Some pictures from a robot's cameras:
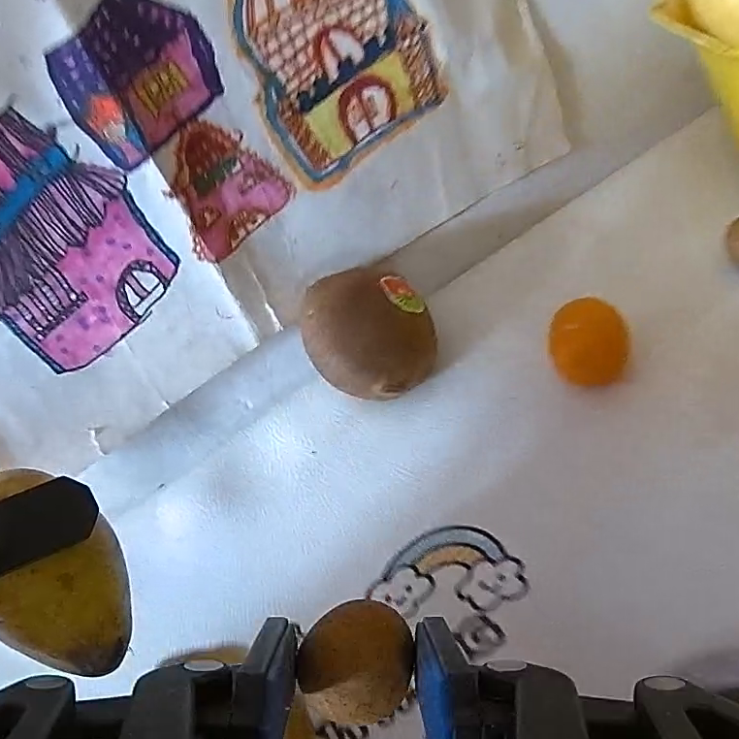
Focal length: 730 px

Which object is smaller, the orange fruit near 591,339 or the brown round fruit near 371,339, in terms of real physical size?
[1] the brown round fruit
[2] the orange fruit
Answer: 2
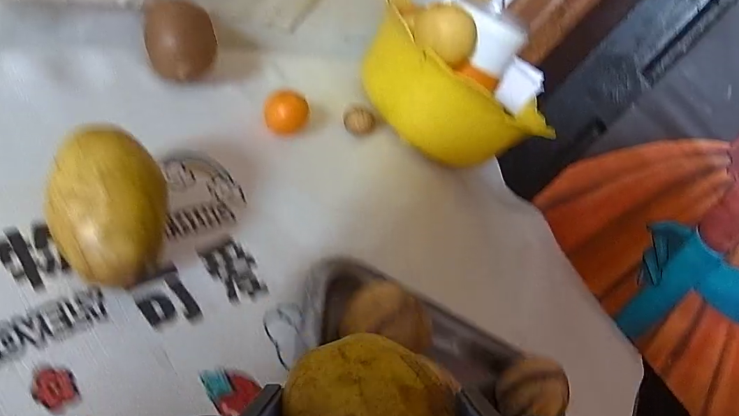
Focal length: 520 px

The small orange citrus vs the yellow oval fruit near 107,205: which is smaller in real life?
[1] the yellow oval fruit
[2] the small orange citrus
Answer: 2
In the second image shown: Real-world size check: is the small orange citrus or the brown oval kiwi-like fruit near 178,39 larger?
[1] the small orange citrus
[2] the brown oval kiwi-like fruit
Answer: 2
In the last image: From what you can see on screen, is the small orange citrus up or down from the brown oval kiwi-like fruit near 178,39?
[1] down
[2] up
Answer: 1
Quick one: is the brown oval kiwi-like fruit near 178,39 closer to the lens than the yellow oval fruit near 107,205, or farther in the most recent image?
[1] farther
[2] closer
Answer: 1
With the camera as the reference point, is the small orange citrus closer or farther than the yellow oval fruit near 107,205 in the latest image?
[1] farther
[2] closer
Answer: 1
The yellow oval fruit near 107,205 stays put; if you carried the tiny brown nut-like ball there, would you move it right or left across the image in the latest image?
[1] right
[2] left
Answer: 2
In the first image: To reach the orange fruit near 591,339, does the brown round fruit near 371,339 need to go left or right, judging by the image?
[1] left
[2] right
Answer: 2
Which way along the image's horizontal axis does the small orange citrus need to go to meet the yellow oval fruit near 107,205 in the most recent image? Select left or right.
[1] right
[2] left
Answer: 2
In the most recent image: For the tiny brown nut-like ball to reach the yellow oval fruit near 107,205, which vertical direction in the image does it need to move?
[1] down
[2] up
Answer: 1
